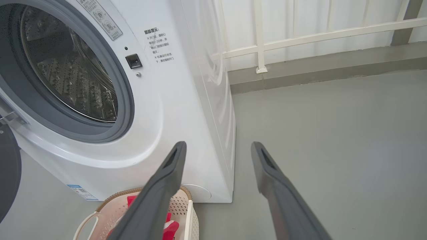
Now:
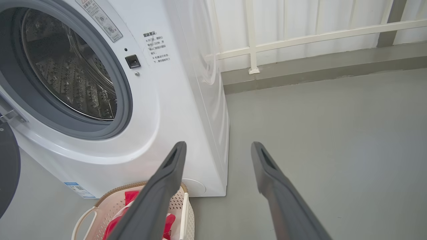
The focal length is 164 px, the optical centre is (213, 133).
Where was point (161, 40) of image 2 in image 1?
[164, 38]
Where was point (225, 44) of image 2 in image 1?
[231, 42]
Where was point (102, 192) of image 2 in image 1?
[105, 196]
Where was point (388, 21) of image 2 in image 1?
[404, 18]
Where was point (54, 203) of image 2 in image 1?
[57, 204]
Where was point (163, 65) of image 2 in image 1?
[166, 65]
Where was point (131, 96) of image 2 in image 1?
[132, 97]
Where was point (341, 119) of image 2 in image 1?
[354, 121]
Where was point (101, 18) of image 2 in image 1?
[99, 14]
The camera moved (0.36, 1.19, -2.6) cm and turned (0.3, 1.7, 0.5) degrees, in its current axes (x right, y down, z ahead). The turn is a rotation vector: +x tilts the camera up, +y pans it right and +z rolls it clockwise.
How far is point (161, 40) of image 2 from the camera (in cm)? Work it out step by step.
Match in image 1: (164, 38)
Lens distortion: small
Without the rotation = (164, 38) rotated by (-0.3, -1.7, -0.5) degrees = (158, 39)
Disparity in x = 158 - 161 = -3 px, too small to triangulate
Depth ≈ 25.5 cm
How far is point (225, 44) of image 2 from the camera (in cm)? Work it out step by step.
Match in image 1: (231, 42)
Lens distortion: small
Without the rotation = (231, 42) rotated by (-0.3, -1.7, -0.5) degrees = (225, 43)
Disparity in y = 43 - 44 = -1 px, too small to triangulate
Depth ≈ 112.9 cm
